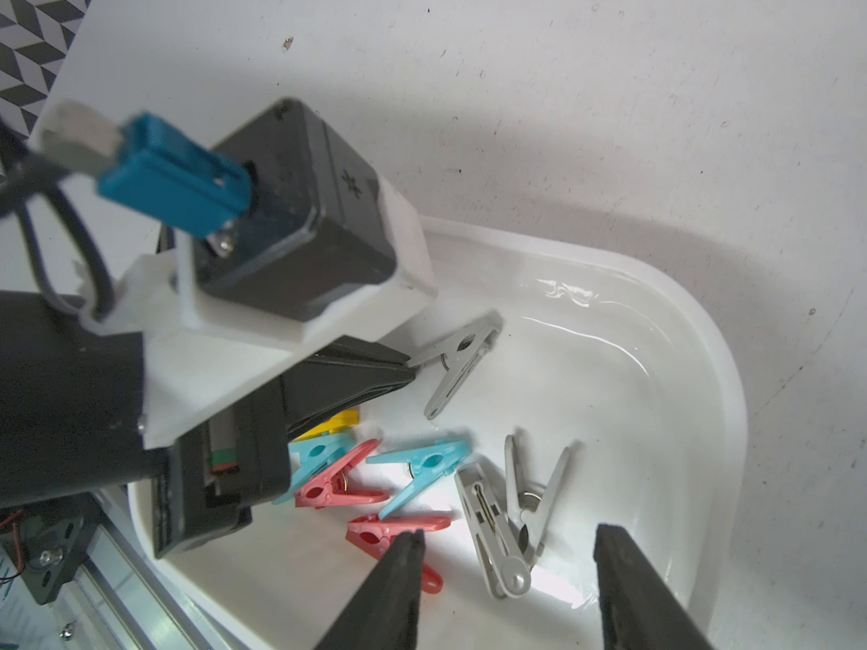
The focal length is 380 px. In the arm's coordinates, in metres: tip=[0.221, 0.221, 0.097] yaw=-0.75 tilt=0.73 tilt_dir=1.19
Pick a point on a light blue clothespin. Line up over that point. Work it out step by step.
Light blue clothespin: at (432, 462)
Where the gripper would land: (544, 479)
Error right in the picture: about -0.056 m
Error up in the picture: about 0.004 m
Picture right, in the arm's axes = (cos(yaw), sin(yaw)) = (cos(-0.75), sin(-0.75)) = (0.732, -0.682)
Picture up, in the arm's axes = (-sin(yaw), cos(yaw)) = (0.682, 0.732)
Move = error right * picture right + error up * picture up = -0.056 * (0.732, -0.682) + 0.004 * (0.682, 0.732) = (-0.038, 0.041) m
Goal = tip + move = (0.221, 0.221) + (-0.038, 0.041) = (0.183, 0.262) m
Distance to move = sqrt((-0.038)^2 + 0.041^2) = 0.056 m
Lined up before moving (within 0.02 m)? 0.056 >= 0.02, so no
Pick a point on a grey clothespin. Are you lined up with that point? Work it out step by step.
Grey clothespin: at (466, 345)
Where the gripper would land: (544, 479)
Error right in the picture: about -0.039 m
Error up in the picture: about 0.059 m
Picture right, in the arm's axes = (cos(yaw), sin(yaw)) = (cos(-0.75), sin(-0.75)) = (0.732, -0.682)
Picture up, in the arm's axes = (-sin(yaw), cos(yaw)) = (0.682, 0.732)
Move = error right * picture right + error up * picture up = -0.039 * (0.732, -0.682) + 0.059 * (0.682, 0.732) = (0.012, 0.070) m
Goal = tip + move = (0.221, 0.221) + (0.012, 0.070) = (0.233, 0.291) m
Distance to move = sqrt(0.012^2 + 0.070^2) = 0.071 m
Lined up (within 0.02 m)? 0.071 >= 0.02, so no
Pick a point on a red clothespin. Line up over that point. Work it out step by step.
Red clothespin: at (373, 533)
Where the gripper would land: (544, 479)
Error right in the picture: about -0.089 m
Error up in the picture: about -0.029 m
Picture right, in the arm's axes = (cos(yaw), sin(yaw)) = (cos(-0.75), sin(-0.75)) = (0.732, -0.682)
Picture up, in the arm's axes = (-sin(yaw), cos(yaw)) = (0.682, 0.732)
Move = error right * picture right + error up * picture up = -0.089 * (0.732, -0.682) + (-0.029) * (0.682, 0.732) = (-0.085, 0.039) m
Goal = tip + move = (0.221, 0.221) + (-0.085, 0.039) = (0.136, 0.260) m
Distance to move = sqrt((-0.085)^2 + 0.039^2) = 0.094 m
Lined up before moving (within 0.02 m)? 0.094 >= 0.02, so no
